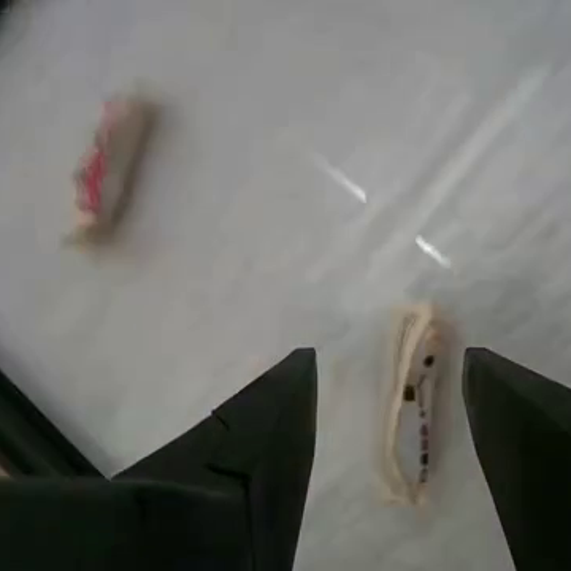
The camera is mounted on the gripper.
Scanning the image column by column from left to right, which do you reach first, the pale cream candy bar at column 414, row 403 or the reddish-printed bar at column 111, row 172?

the reddish-printed bar

Suppose the robot wants the reddish-printed bar at column 111, row 172 to leave its view as fast as possible. Should it rotate the camera left or right?

right

A caption banner slides in from one edge of the photo. From which edge, bottom or top, must it come to cover the reddish-printed bar at column 111, row 172 before the pale cream candy bar at column 414, row 403?

top

Suppose the planner mirrors the frame horizontally. Which side, left or right, holds the pale cream candy bar at column 414, row 403?

left

If this photo were turned upside down, which would then appear lower in it: the reddish-printed bar at column 111, row 172 or the pale cream candy bar at column 414, row 403?

the reddish-printed bar

